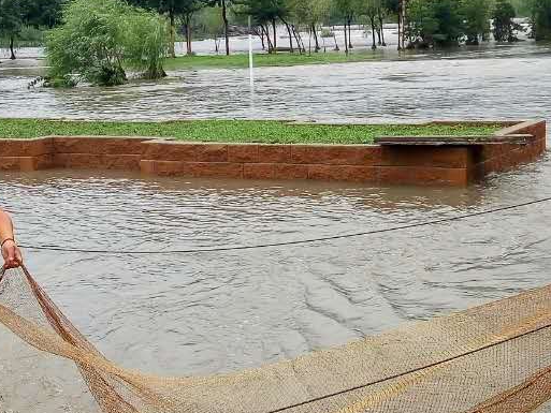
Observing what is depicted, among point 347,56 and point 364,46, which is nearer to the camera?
point 347,56

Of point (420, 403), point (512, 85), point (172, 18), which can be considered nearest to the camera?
point (420, 403)

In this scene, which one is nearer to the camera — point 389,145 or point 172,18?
point 389,145

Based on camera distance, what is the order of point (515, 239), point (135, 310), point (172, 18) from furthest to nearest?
point (172, 18), point (515, 239), point (135, 310)

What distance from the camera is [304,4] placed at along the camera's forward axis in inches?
2588

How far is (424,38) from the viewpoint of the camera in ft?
208

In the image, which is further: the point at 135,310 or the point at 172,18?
the point at 172,18

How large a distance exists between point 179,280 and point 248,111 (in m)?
14.3

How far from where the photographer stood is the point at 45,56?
113 feet

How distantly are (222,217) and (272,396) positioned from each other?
20.6 ft

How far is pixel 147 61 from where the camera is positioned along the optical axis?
3540 cm

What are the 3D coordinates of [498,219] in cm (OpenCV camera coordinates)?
(207, 12, 924)

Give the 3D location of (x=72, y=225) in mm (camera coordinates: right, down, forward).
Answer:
(-2018, 190, 10213)

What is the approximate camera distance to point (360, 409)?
366 cm

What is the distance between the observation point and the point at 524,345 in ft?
11.5

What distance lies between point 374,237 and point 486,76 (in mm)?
24527

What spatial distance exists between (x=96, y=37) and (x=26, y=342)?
28945mm

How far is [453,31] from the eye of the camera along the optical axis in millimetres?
63090

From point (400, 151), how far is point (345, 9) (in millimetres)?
61388

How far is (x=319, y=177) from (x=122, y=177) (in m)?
2.84

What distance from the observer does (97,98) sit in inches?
1103

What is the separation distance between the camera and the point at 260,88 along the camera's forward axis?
30.4 metres

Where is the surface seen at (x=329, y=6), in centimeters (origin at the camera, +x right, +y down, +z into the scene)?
(397, -1466, 7381)
